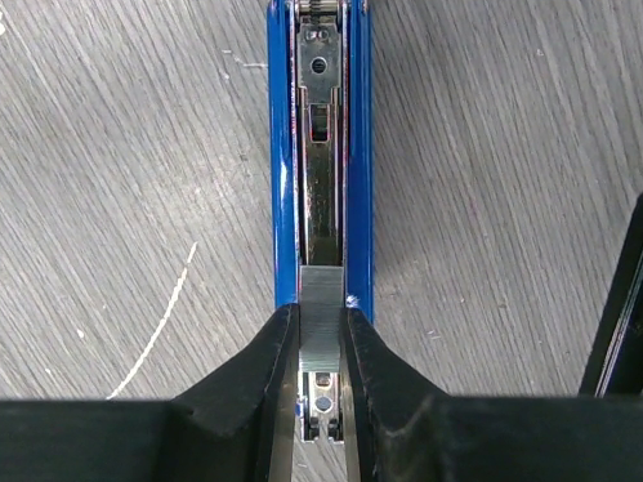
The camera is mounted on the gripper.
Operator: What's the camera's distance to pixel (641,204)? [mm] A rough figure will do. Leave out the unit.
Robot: 173
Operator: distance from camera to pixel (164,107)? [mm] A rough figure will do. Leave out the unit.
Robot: 169
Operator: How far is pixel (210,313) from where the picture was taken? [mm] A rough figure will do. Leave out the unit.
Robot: 192
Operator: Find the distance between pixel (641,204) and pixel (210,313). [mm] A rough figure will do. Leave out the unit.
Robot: 159
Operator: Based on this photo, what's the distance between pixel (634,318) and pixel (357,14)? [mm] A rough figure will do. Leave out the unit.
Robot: 140
